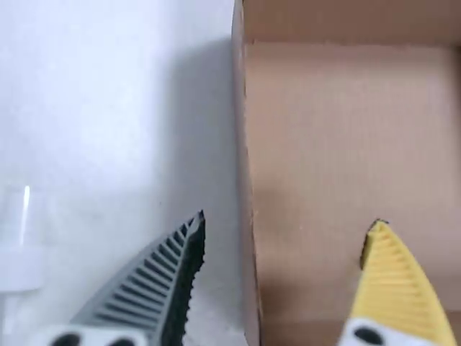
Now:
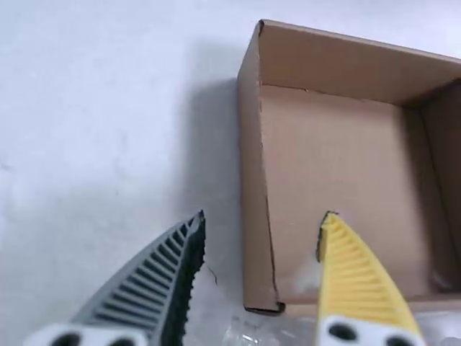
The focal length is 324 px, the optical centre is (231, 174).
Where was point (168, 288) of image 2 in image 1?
on the gripper
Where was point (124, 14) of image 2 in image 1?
out of view
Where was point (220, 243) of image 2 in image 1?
[278, 244]
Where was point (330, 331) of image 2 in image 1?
on the gripper
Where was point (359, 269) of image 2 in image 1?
on the gripper
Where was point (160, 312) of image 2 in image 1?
on the gripper
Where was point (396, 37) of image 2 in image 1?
out of view
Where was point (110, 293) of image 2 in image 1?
on the gripper
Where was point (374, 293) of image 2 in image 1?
on the gripper
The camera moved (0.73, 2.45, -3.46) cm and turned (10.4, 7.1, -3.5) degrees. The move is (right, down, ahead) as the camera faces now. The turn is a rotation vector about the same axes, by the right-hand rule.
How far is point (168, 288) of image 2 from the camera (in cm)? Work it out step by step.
Same point in image 1: it moves with the camera, so can't triangulate
Estimated depth ≈ 9.4 cm
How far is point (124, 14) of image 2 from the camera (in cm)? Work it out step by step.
Same point in image 1: out of view, so can't triangulate
Estimated depth ≈ 24.9 cm
